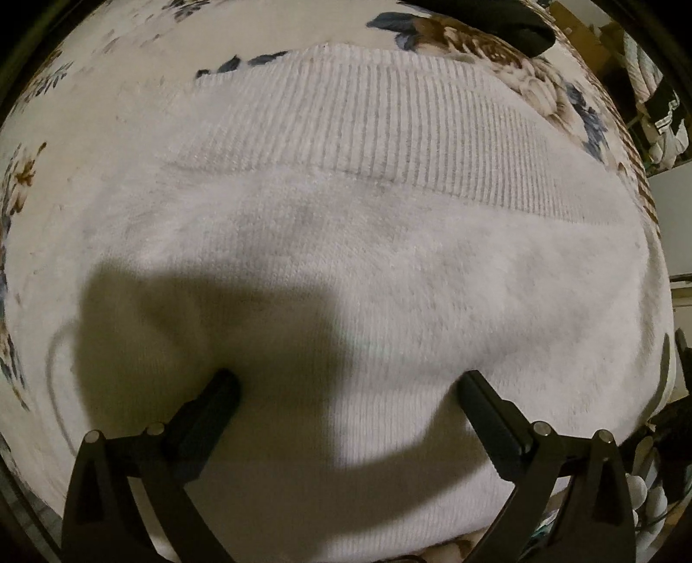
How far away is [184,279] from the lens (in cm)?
8.3

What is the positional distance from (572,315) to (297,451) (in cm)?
14.2

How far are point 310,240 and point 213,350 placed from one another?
2.07 inches

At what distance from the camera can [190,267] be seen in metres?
0.082

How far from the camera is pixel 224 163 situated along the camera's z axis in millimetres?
89

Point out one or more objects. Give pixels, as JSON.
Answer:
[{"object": "dark garment", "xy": [497, 21]}, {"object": "floral-printed cream blanket", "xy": [108, 121]}]

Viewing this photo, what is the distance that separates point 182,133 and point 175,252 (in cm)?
6.1

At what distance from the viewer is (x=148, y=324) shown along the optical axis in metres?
0.083

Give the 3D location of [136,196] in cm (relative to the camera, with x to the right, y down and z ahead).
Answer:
(-9.4, -4.4, 8.5)

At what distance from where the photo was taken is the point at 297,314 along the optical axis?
0.282ft

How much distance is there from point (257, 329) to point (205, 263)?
0.098 ft

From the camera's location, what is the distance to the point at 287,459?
0.272 feet

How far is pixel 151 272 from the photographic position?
0.082 m

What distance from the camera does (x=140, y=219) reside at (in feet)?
0.272

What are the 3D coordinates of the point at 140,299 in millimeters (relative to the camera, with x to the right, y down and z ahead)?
(-82, 3, 83)
